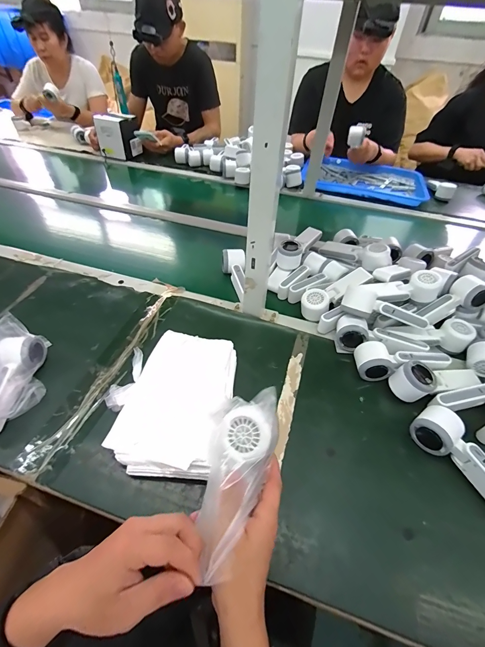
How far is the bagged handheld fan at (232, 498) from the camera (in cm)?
31.0
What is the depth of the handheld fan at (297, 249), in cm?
74.3
